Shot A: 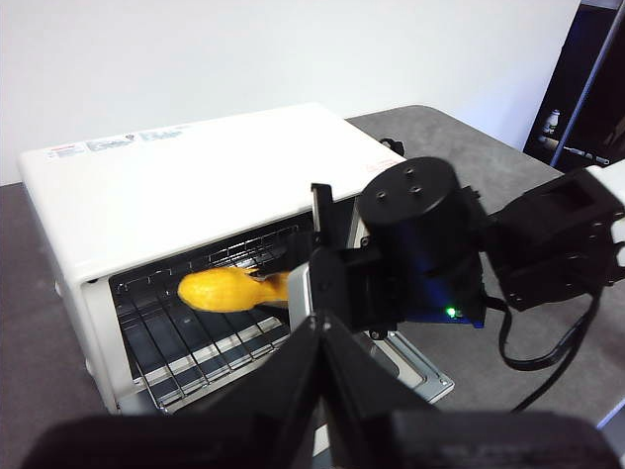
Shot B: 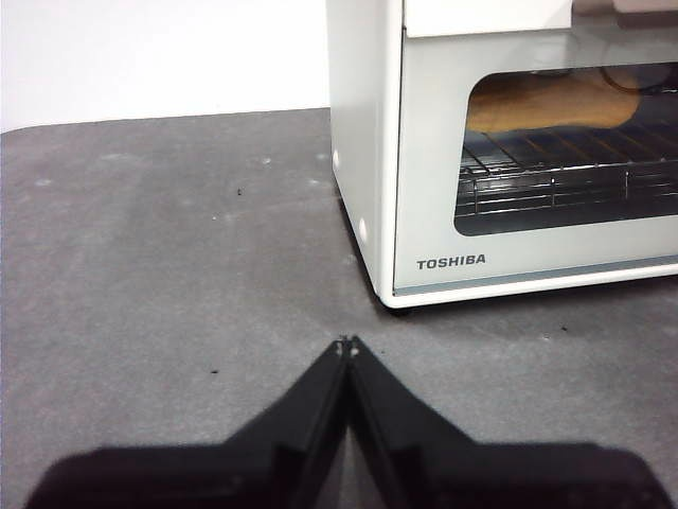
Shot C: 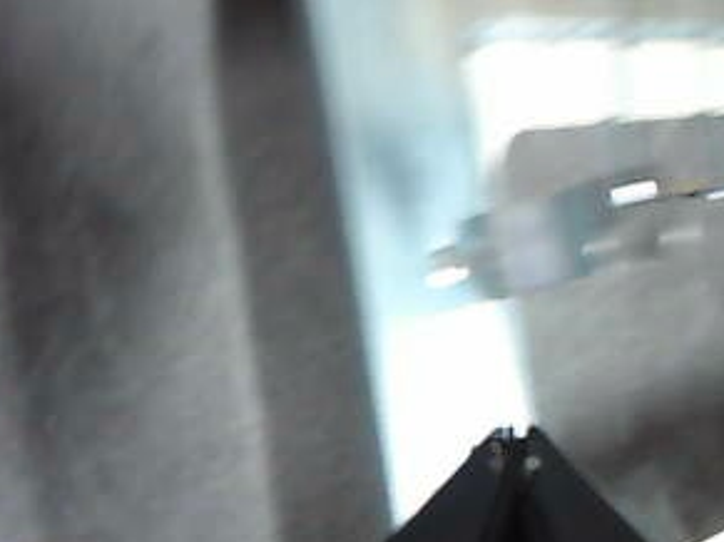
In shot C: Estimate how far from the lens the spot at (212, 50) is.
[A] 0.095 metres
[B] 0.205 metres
B
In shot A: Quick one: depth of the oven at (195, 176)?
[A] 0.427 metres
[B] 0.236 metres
A
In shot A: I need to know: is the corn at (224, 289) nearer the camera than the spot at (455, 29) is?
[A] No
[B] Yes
B
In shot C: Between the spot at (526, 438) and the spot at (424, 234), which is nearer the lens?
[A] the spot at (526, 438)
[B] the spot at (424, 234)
A
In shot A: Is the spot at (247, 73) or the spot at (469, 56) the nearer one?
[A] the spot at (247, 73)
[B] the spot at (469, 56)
A
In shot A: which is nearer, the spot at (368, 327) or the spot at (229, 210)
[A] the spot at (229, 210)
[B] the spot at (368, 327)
B
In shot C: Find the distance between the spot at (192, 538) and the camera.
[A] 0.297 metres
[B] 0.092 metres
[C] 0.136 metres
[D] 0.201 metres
D
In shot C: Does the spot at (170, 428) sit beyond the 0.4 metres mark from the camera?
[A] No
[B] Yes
A
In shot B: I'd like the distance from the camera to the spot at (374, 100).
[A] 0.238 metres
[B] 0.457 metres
A
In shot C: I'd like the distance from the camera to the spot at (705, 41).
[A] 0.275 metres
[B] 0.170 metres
A
